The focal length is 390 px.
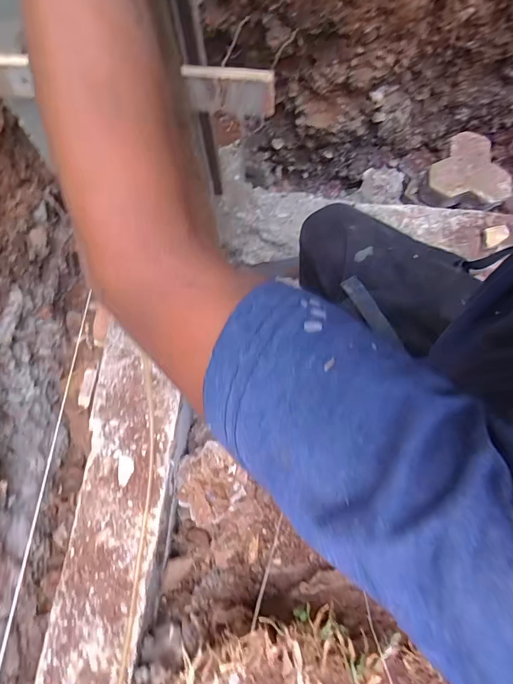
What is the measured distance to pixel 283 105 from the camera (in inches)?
35.13

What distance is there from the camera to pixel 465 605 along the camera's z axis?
10.2 centimetres

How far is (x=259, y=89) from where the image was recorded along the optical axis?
0.383 metres

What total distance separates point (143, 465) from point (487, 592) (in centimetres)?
66.8

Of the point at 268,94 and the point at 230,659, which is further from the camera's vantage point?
the point at 230,659

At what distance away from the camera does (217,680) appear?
1.447 ft

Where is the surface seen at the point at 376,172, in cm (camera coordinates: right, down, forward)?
(31.4, -44.2, 101.4)

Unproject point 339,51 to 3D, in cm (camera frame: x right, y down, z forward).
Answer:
(16.7, -58.4, 77.7)

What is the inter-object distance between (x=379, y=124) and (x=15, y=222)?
82.7 centimetres

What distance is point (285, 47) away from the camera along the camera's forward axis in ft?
2.526

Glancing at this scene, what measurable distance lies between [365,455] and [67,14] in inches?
7.80

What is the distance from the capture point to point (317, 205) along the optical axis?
87.5 centimetres

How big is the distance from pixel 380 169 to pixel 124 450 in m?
0.909

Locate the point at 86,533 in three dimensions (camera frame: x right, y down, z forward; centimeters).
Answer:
(-29.2, 32.8, 67.0)

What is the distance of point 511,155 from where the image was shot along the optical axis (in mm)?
937

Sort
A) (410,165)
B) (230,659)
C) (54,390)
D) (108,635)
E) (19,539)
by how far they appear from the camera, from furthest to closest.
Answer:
(410,165), (54,390), (19,539), (108,635), (230,659)

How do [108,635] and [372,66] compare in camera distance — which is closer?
[108,635]

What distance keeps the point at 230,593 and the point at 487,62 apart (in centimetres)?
115.1

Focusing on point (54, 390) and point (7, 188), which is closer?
point (7, 188)

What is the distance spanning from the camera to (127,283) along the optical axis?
0.162m

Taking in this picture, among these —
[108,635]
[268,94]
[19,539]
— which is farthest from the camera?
[19,539]

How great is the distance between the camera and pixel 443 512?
4.33 inches

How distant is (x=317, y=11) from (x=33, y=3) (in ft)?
2.510
